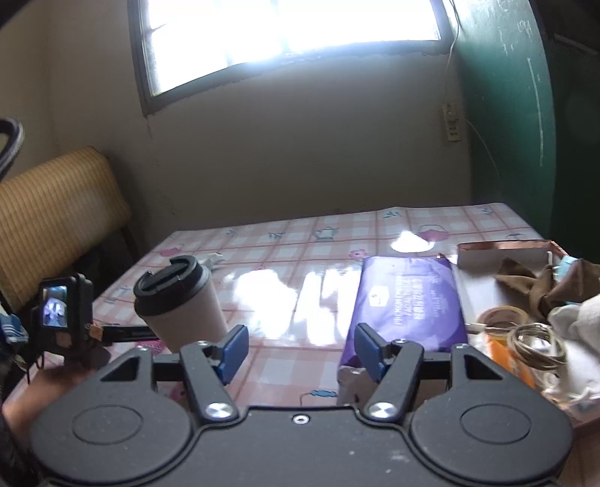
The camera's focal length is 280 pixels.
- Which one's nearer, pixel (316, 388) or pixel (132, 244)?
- Pixel (316, 388) is closer.
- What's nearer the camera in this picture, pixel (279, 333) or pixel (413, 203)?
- Pixel (279, 333) is closest.
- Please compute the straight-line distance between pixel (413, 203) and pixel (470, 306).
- About 0.948 meters, straight-line.
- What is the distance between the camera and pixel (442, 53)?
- Roughly 0.802 meters.
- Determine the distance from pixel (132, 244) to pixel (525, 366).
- Close to 1.514 meters.
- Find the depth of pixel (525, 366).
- 0.150 meters or so.
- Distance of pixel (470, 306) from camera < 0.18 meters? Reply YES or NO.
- NO
